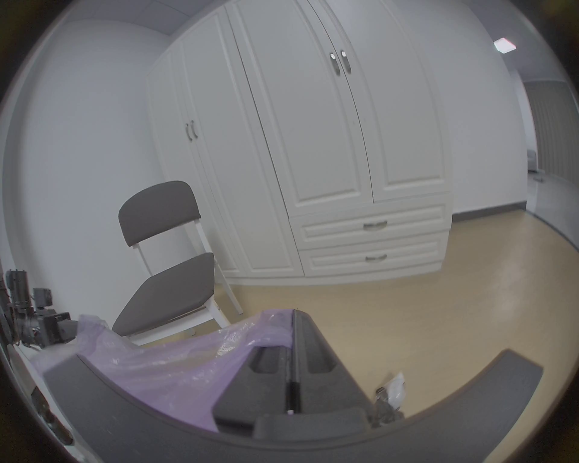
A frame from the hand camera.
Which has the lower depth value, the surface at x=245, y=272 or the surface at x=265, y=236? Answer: the surface at x=265, y=236
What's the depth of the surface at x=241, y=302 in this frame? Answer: 930 mm
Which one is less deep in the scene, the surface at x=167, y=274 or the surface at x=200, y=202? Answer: the surface at x=167, y=274
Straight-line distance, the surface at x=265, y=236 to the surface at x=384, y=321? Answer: 715 mm
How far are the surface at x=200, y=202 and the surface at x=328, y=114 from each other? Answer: 828 mm
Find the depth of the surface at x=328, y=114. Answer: 524 mm
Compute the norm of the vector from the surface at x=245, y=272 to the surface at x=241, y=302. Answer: 200 mm
